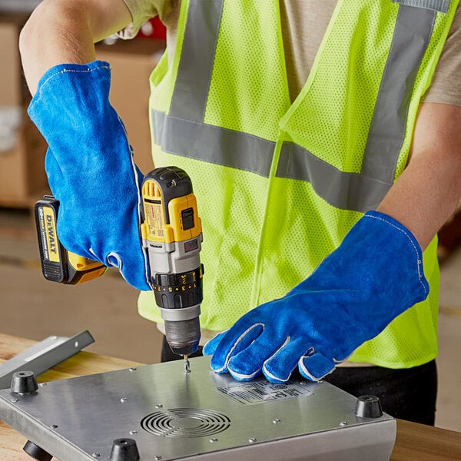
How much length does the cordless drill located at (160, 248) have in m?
approx. 0.20 m

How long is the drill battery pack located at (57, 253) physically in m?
approx. 0.11 m

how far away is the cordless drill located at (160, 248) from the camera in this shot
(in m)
approx. 1.54 m

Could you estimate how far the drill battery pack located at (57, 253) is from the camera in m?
approx. 1.71 m

